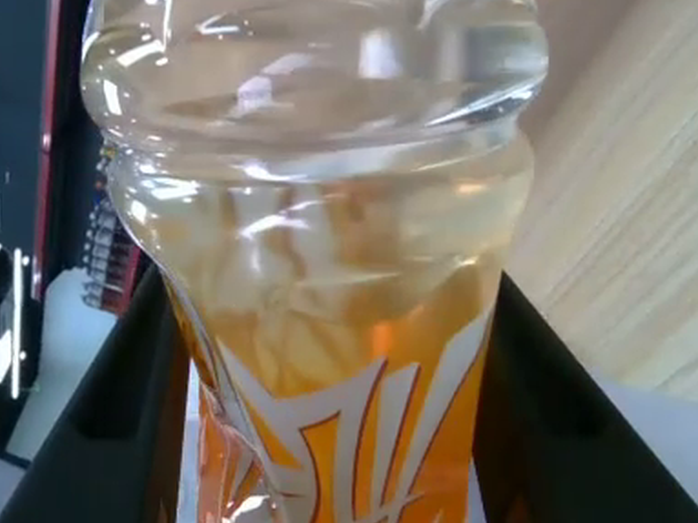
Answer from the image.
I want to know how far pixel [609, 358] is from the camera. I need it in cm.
25.0 centimetres.
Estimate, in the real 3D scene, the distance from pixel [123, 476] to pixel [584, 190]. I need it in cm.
26.8 centimetres.
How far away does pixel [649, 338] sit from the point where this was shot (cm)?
23.4 centimetres.
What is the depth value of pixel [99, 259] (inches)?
78.9 inches.
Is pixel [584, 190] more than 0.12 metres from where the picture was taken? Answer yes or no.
Yes.
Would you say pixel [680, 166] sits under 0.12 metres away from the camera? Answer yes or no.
No.
